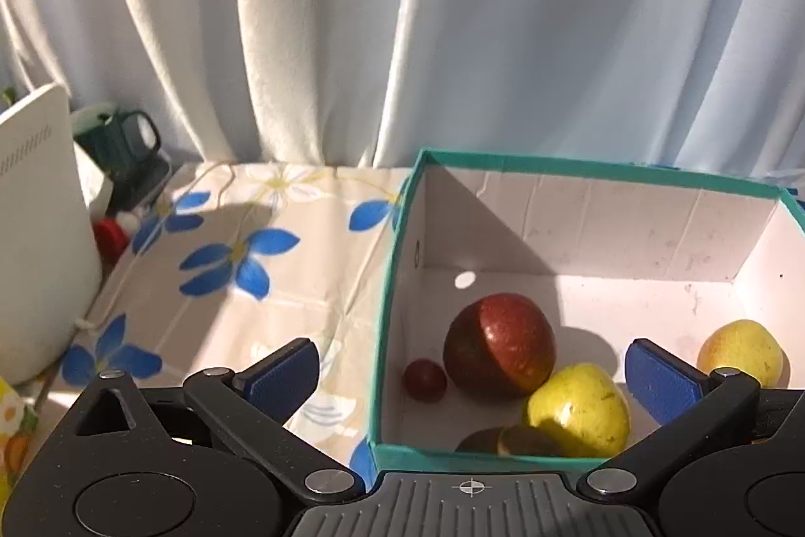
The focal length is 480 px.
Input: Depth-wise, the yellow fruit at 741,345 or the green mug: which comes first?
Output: the yellow fruit
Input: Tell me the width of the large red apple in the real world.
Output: 63 mm
